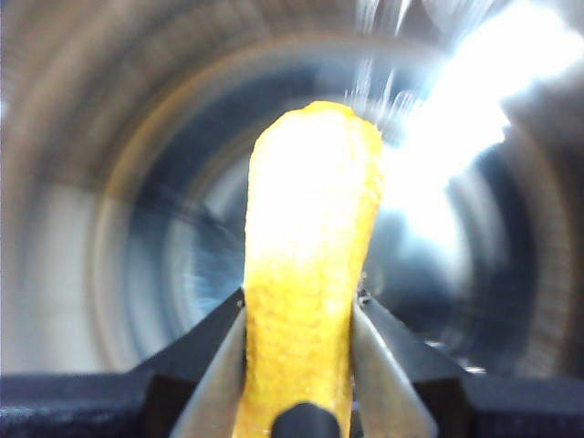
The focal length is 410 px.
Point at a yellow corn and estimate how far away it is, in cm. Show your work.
Position in the image: (306, 275)
Endpoints: (245, 267), (359, 275)
Apparent size = sqrt((359 - 245)^2 + (275 - 267)^2) = 114 px
True size ≈ 3.2 cm
Depth = focal length * true size / apparent size = 410 * 3.2 / 114 = 11.5 cm
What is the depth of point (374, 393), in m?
0.103
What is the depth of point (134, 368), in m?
0.081
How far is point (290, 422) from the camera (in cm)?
10.5
